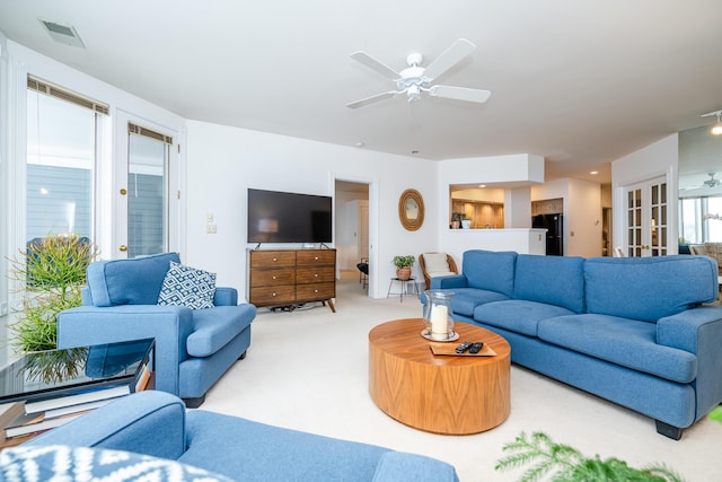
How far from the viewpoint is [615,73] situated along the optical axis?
2.94m

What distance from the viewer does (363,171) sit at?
548 centimetres

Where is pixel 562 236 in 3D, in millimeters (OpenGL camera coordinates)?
(4957, 111, -7902)

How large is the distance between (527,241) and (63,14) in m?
6.23

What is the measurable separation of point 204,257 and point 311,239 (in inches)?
57.0

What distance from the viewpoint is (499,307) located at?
107 inches

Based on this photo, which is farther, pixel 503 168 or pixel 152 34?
pixel 503 168

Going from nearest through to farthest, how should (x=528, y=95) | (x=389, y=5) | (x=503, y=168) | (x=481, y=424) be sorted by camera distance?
(x=481, y=424) → (x=389, y=5) → (x=528, y=95) → (x=503, y=168)

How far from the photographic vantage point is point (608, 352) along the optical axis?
1.90 meters

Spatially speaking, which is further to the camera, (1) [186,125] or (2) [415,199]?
(2) [415,199]

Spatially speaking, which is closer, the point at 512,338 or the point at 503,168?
the point at 512,338

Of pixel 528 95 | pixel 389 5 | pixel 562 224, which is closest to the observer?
pixel 389 5

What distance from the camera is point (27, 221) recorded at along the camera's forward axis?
2.64 metres

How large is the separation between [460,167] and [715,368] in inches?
190

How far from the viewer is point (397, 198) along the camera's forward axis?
19.2ft

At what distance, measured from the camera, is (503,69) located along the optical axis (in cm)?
285

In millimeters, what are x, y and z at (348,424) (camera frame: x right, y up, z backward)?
(-72, -1019, -1779)

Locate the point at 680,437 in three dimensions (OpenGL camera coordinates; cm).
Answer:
(166, -102, -166)

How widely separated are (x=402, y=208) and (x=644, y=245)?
4.17 m

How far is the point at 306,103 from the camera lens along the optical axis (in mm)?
3600

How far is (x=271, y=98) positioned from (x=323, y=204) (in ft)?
5.55

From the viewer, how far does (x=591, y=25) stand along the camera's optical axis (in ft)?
7.42

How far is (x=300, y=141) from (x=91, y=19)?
280cm
